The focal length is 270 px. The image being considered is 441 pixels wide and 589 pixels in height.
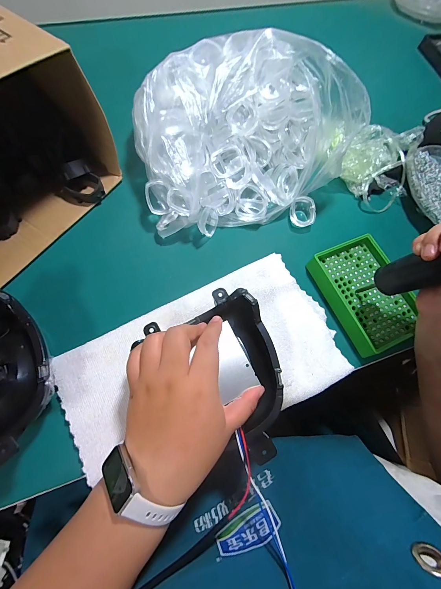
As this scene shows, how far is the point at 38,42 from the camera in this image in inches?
9.35

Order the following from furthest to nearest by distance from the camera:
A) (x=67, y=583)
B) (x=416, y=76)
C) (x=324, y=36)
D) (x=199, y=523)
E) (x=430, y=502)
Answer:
(x=324, y=36)
(x=416, y=76)
(x=199, y=523)
(x=430, y=502)
(x=67, y=583)

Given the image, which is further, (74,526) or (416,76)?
(416,76)

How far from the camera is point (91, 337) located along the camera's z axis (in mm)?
313

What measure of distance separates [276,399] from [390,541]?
0.122 metres

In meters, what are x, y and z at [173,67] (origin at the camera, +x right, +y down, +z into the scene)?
(-0.053, -0.257, 0.303)

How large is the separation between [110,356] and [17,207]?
238mm

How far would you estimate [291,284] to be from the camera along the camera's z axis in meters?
0.334

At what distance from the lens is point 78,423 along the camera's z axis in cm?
27.1

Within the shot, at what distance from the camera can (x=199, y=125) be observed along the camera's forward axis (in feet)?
1.016

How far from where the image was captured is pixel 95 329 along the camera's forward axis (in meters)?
0.318

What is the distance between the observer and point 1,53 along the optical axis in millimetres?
227

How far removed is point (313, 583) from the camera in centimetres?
19.0

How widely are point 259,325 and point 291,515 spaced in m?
0.172

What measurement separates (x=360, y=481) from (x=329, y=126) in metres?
0.393

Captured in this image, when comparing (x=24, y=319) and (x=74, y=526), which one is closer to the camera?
(x=74, y=526)

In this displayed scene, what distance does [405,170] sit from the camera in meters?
0.416

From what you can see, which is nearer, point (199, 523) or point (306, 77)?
point (199, 523)

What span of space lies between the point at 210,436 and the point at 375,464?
0.180m

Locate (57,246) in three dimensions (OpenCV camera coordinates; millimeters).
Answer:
(-213, -63, 350)

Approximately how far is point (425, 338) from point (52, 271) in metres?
0.429

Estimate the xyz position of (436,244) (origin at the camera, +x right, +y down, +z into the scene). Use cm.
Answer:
(17.7, -4.1, 21.9)

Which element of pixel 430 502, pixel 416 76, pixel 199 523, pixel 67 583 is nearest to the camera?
pixel 67 583
